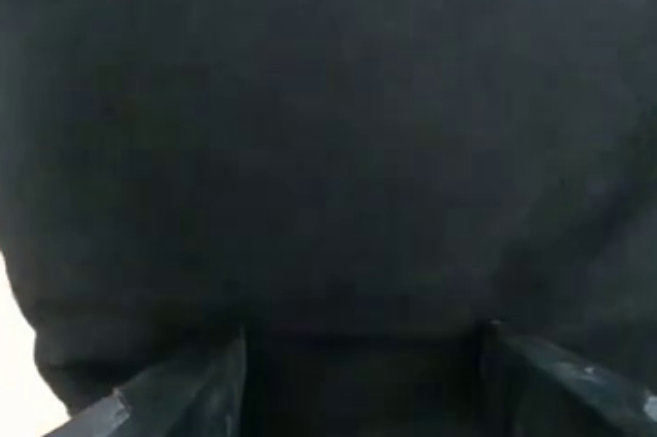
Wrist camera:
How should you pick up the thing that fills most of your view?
Pinch a fold of the soft dark fabric between your fingers and lift it slowly so it doesn't slip or snag.

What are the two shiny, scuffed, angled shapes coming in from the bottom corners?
They are the fingers of your gripper.

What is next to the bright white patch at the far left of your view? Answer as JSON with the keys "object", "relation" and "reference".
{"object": "dark cloth", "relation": "next to", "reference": "bright white patch"}

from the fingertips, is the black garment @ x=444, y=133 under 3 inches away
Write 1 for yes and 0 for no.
1

